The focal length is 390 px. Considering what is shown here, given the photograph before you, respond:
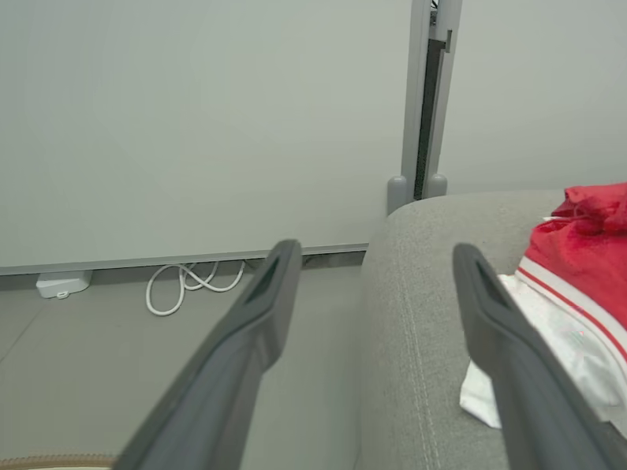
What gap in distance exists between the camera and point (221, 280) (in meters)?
0.89

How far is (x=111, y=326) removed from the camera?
2.663 ft

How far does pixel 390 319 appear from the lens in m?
0.34

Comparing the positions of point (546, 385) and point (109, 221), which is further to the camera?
point (109, 221)

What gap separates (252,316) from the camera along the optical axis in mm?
83

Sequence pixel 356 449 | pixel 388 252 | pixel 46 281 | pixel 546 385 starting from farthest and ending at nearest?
pixel 46 281 > pixel 356 449 > pixel 388 252 > pixel 546 385

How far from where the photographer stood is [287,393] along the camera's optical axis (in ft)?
2.13

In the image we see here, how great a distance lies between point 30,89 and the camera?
0.65m

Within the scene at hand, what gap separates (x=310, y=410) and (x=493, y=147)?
1.868ft

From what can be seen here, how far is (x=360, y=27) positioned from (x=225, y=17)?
197 millimetres

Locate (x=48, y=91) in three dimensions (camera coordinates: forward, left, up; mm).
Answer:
(653, 408, 222)

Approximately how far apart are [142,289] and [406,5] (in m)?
0.76

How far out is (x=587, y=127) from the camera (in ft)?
2.15

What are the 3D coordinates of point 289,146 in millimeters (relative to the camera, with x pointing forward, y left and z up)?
(701, 41, 158)

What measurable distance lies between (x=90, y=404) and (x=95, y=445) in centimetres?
8.1

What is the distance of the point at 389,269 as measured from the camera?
1.299ft

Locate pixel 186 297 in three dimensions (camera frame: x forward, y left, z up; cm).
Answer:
(85.7, 26.2, -13.1)

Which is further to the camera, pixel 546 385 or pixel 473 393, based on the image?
pixel 473 393

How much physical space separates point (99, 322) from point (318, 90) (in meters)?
0.62

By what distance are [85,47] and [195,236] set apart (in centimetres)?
35.9

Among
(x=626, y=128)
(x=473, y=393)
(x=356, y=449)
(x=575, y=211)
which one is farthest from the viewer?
(x=626, y=128)

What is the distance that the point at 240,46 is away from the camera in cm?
60.8

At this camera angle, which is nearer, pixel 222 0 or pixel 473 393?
pixel 473 393
